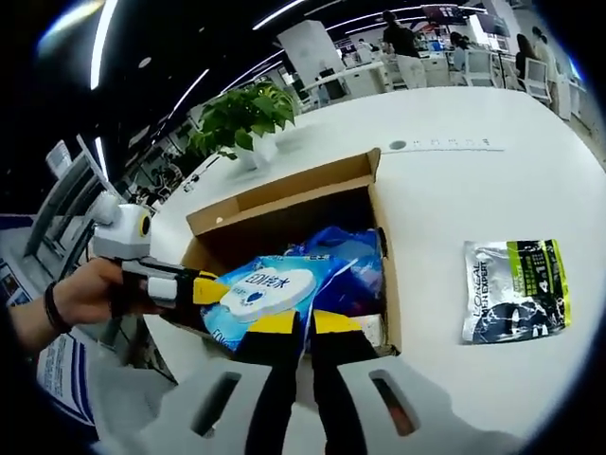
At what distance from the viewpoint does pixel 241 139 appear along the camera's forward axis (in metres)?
0.495

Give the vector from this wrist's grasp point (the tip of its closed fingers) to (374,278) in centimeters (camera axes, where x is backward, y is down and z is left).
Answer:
(-3.1, -0.9, -4.9)

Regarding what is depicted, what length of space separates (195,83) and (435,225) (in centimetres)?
625.7

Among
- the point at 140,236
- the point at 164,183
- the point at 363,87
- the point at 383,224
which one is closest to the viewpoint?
the point at 383,224

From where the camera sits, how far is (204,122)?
1.590 feet

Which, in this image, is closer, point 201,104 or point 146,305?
point 146,305

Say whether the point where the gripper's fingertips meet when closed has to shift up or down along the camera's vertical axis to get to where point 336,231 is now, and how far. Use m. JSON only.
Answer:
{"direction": "up", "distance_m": 0.047}

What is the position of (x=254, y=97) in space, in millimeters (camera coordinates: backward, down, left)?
(-508, -388, 152)

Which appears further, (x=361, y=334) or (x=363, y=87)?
(x=363, y=87)

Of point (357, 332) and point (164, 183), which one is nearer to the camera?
point (357, 332)

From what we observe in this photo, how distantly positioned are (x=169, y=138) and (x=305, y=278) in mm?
6621

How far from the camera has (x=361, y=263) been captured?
0.171 metres

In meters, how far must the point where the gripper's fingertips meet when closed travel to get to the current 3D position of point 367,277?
0.055

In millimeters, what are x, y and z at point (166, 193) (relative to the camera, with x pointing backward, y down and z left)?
(-4481, -826, 3767)

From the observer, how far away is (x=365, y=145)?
442 mm

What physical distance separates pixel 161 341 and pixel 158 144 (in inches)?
253.61

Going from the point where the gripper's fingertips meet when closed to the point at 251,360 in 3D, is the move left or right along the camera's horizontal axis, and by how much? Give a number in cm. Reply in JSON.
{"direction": "left", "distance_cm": 3.1}

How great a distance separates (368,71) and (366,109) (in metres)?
2.359

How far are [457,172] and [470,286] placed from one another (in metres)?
0.204

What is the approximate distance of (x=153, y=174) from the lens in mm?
4573

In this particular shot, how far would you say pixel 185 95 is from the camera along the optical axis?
13.488ft

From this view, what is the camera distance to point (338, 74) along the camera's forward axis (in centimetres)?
260.4

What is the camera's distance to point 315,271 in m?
0.144

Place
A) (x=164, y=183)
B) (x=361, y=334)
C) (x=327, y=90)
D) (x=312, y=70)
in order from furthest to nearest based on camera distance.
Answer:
(x=164, y=183)
(x=312, y=70)
(x=327, y=90)
(x=361, y=334)

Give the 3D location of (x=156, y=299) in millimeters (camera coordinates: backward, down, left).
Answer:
(-157, 79, 155)

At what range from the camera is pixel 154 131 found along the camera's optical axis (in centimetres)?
429.9

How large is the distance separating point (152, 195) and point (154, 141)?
1.750 m
